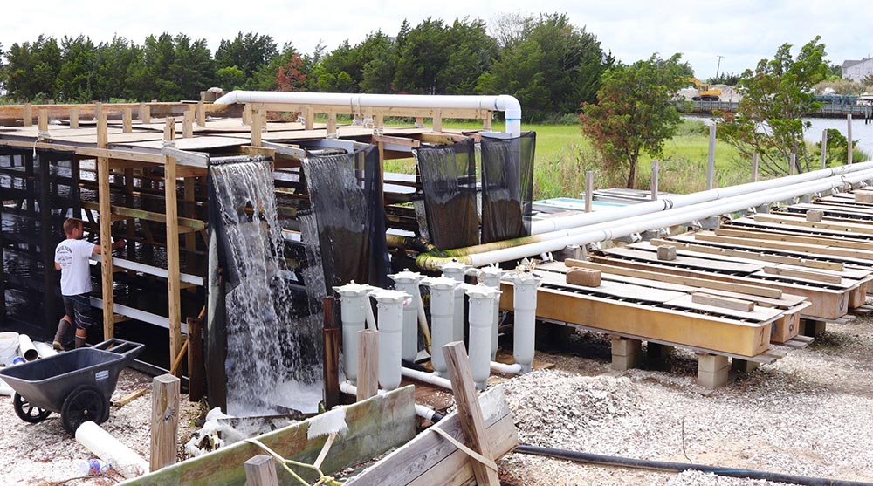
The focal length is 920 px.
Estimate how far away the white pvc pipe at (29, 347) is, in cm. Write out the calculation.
Edges: (26, 334), (26, 361)
Real size ≈ 31.5 cm
Apparent size = 361 − 334 = 27 px
Distance = focal length × real size / apparent size = 920 × 31.5 / 27 = 1073.3 cm
